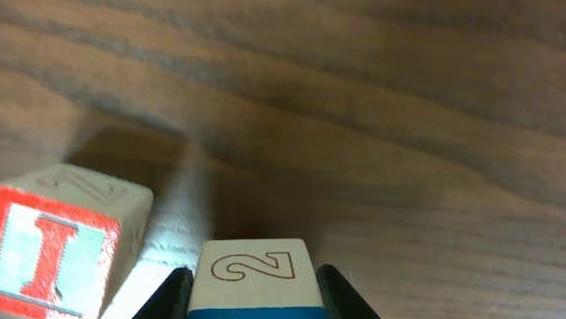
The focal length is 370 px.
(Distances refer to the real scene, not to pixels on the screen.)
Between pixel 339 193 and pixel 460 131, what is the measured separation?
0.041 metres

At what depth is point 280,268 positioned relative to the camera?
87mm

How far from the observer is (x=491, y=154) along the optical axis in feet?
0.393

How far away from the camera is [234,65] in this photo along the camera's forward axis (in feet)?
0.354

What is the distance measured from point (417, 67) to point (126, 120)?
0.288 ft

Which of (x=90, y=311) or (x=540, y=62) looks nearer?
(x=90, y=311)

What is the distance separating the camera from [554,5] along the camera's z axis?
0.116 metres

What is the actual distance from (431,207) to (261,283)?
0.066 m

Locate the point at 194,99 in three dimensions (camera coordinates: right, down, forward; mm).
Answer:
(-26, -18, 108)

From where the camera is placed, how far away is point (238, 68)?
108mm

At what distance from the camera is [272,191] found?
11.4cm

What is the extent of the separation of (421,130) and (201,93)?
68mm

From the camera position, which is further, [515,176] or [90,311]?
[515,176]

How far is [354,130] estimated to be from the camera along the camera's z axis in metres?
0.114

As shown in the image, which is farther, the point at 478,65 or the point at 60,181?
the point at 478,65

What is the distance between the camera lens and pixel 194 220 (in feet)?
0.370

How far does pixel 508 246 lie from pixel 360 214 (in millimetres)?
50

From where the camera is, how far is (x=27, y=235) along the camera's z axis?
0.256ft

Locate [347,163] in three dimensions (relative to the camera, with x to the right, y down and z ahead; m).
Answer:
(0.020, 0.001, 0.115)

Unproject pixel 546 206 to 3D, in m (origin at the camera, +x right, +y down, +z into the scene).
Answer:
(0.083, 0.015, 0.124)

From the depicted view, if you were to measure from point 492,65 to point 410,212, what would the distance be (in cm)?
5.0
